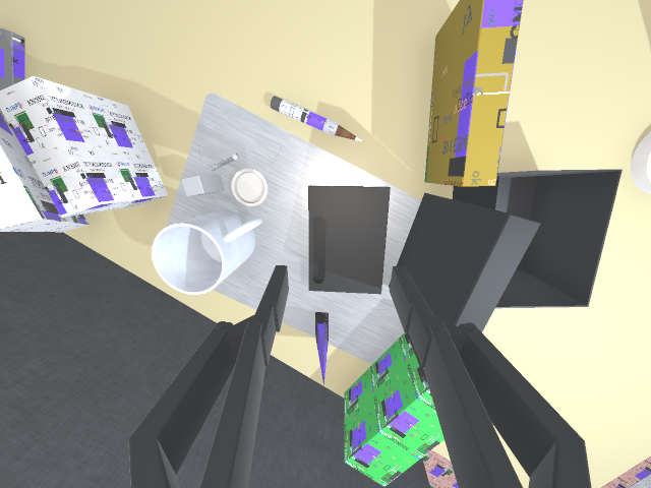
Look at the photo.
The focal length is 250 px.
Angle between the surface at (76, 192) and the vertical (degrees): 90°
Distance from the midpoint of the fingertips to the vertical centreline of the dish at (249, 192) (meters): 0.136 m
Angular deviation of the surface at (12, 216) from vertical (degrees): 49°
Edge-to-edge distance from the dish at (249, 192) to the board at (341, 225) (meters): 0.056 m
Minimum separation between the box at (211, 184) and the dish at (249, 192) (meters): 0.014 m
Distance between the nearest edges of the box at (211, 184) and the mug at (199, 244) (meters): 0.026 m
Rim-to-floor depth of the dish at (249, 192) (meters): 0.006 m
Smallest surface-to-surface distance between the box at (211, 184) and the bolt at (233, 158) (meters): 0.006 m
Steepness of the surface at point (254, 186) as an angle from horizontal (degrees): 0°
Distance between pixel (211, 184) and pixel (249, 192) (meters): 0.050 m
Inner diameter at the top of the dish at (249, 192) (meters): 0.042 m
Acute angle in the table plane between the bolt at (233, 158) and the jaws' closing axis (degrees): 25°
